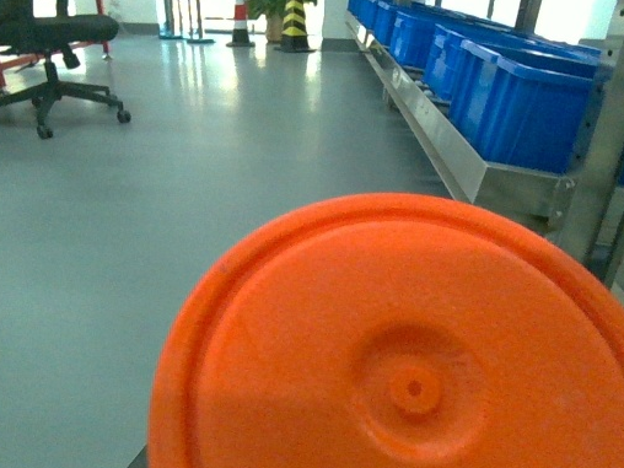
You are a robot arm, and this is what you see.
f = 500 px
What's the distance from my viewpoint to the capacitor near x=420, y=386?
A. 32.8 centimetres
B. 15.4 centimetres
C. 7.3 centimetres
C

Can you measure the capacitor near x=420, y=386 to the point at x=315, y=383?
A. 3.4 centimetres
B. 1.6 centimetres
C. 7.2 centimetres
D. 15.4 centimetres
B

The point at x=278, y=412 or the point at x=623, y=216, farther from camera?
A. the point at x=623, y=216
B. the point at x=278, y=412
A

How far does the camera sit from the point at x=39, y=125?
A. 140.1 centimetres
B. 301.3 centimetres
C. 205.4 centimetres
C

